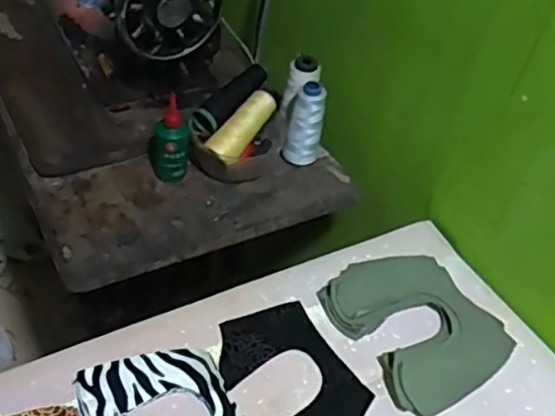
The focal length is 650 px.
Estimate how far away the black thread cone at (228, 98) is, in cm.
83.7
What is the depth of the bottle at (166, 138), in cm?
80.5
